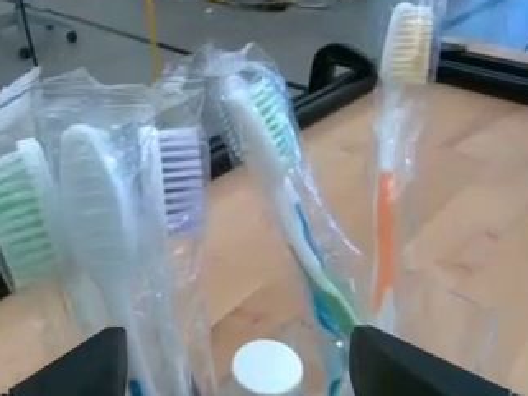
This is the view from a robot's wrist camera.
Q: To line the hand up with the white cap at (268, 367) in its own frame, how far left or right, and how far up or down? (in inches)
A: right by 0.6 inches, then down by 1.3 inches
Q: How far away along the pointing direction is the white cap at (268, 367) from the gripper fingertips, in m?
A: about 0.046 metres
